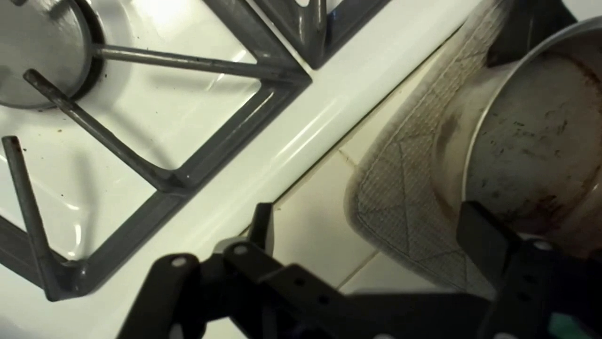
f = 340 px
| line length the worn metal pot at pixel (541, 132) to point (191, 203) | 25.0 cm |
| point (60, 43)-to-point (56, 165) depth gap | 4.4 cm |
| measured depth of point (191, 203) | 23.8 cm |
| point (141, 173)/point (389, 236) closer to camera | point (141, 173) |
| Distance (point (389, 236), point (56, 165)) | 24.2 cm |
